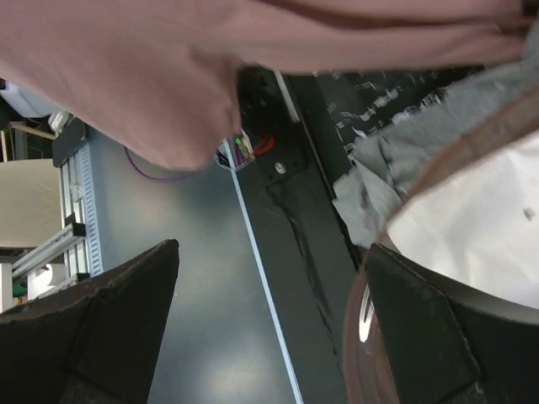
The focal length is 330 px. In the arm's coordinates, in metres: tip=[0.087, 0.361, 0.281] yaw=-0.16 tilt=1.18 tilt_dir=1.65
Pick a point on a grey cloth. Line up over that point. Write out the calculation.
Grey cloth: at (390, 157)
Spot straight below the gripper: (388, 272)
Offset right in the picture ≈ 0.019 m
Offset up in the picture ≈ 0.123 m
Picture right, in the arm's axes = (cos(yaw), sin(yaw)) = (cos(-0.16), sin(-0.16)) = (0.987, -0.159)
Picture up, in the arm's axes = (-sin(yaw), cos(yaw)) = (0.159, 0.987)
Move = offset right · picture right + offset up · picture up = 0.019 · (0.987, -0.159) + 0.123 · (0.159, 0.987) = (0.038, 0.118) m
New position = tip + move = (0.087, 0.361) + (0.038, 0.118) = (0.125, 0.479) m
Length of the move = √(0.038² + 0.118²) = 0.124 m
Lined up before moving (within 0.02 m)? 0.124 ≥ 0.02, so no
